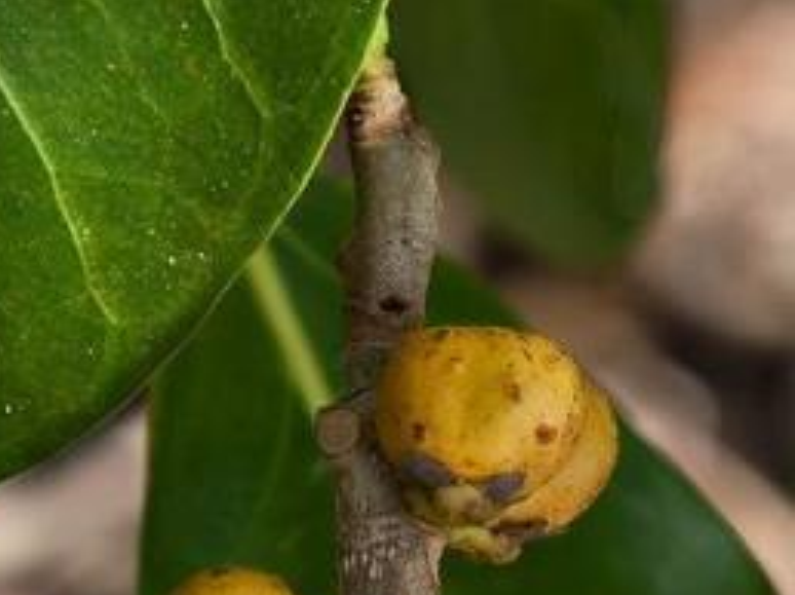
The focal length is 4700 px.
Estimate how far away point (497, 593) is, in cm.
34.6
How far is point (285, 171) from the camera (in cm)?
25.5
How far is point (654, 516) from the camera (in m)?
0.342
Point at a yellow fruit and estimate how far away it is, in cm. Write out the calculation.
Position in the image: (476, 417)
Edges: (395, 470), (574, 362)
Size in the image = sqrt((574 - 395)**2 + (470 - 362)**2) = 209 px
Real size ~ 1.1 cm
Depth = focal length * real size / size in the image = 4700 * 1.1 / 209 = 24.7 cm
